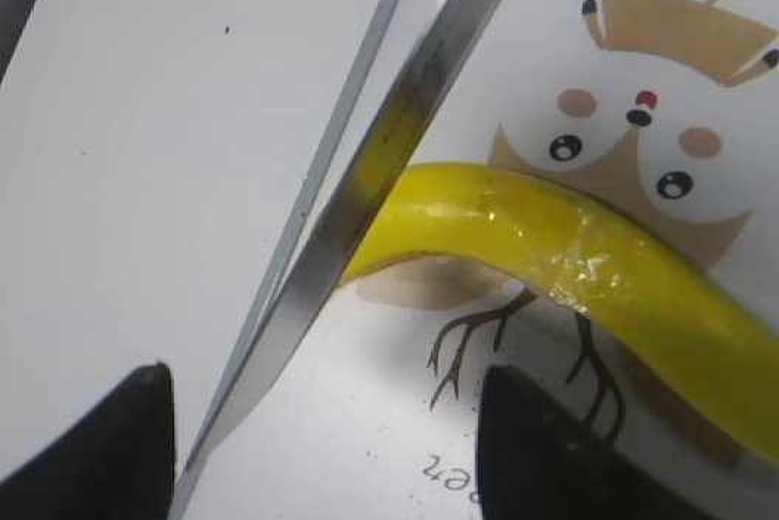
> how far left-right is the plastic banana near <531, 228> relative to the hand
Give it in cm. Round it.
7 cm right
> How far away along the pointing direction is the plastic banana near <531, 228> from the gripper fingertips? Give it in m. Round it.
0.12 m
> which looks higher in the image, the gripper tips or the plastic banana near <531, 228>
the plastic banana near <531, 228>
